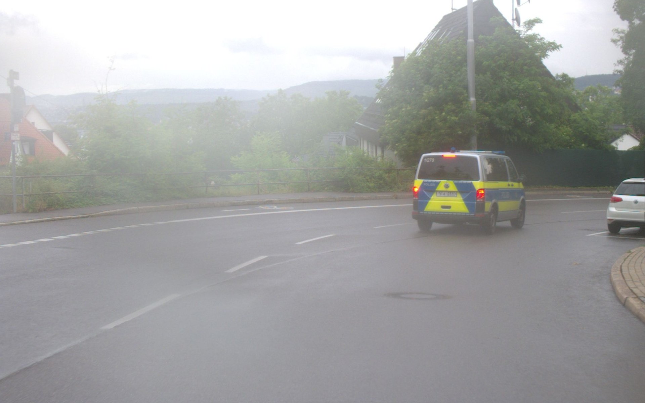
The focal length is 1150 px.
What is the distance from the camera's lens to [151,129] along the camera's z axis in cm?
3334

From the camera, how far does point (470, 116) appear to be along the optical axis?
4687 centimetres

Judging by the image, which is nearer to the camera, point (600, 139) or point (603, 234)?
point (603, 234)

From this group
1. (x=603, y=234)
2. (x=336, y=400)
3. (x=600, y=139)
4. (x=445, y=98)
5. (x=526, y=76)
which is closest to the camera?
(x=336, y=400)

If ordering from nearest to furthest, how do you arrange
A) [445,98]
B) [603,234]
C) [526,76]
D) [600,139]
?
[603,234] < [445,98] < [526,76] < [600,139]

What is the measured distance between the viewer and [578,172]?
52159 mm

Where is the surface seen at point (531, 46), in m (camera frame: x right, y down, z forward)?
(8.93, -6.34, 48.62)

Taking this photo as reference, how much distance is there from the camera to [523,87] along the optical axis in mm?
48172

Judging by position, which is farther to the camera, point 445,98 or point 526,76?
point 526,76

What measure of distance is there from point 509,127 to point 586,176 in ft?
24.5

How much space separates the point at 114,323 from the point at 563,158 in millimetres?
42060

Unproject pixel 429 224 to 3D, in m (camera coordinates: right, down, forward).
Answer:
(2.58, 0.64, 27.13)

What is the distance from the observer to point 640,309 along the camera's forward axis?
13486 mm

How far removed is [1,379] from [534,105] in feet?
138

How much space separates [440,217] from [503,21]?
2917 centimetres

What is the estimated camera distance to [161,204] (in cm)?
3272

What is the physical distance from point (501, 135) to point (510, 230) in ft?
57.3

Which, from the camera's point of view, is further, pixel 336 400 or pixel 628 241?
pixel 628 241

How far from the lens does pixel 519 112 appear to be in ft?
154

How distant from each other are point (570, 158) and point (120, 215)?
1106 inches

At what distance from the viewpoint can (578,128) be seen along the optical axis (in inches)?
2152

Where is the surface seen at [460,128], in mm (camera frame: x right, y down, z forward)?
(5594, -2756, 46075)

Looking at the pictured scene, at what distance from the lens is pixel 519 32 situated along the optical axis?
160 ft
